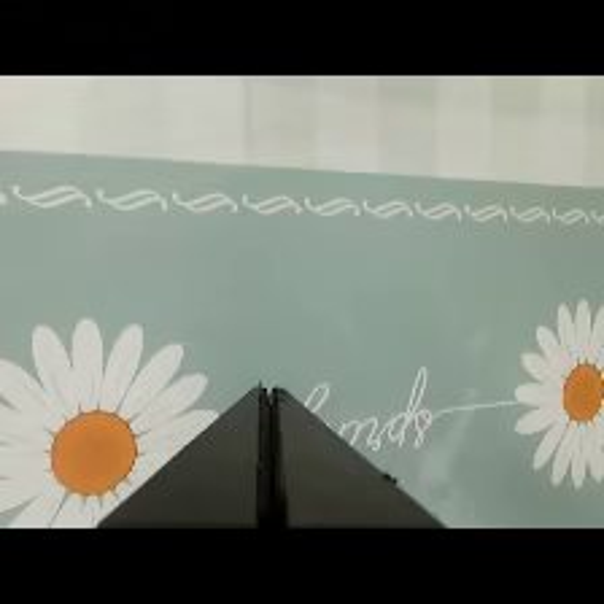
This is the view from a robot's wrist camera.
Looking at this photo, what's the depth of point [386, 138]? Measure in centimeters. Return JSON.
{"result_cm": 35.8}
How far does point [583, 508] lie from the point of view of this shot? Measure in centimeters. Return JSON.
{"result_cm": 43.8}
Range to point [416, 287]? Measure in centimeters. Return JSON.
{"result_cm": 37.1}
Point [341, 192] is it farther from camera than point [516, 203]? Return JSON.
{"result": false}
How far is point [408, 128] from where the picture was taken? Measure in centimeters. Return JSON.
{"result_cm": 36.4}
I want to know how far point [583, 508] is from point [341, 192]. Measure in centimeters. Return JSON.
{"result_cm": 27.7}
